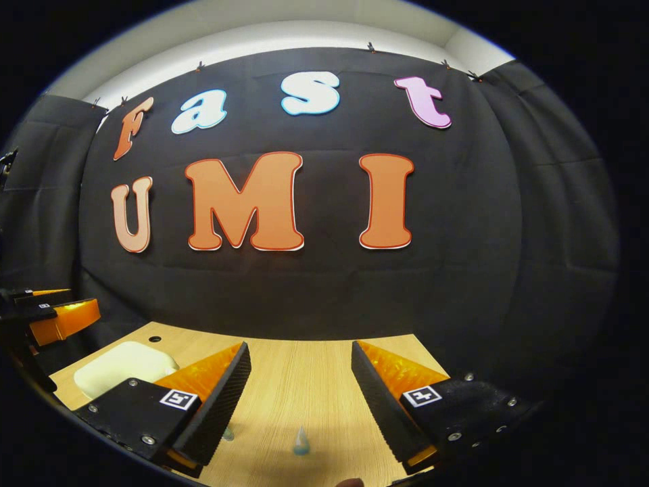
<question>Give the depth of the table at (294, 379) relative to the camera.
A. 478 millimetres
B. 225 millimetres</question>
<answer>A. 478 millimetres</answer>
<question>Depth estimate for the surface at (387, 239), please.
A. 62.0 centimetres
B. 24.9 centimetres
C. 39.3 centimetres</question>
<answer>A. 62.0 centimetres</answer>
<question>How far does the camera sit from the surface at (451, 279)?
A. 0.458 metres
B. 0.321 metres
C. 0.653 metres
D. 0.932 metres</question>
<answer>C. 0.653 metres</answer>
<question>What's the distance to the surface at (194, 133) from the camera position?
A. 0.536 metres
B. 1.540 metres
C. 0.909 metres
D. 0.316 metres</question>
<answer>A. 0.536 metres</answer>
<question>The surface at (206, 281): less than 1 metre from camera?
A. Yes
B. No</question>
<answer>A. Yes</answer>
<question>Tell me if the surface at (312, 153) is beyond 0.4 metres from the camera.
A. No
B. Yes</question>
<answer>B. Yes</answer>
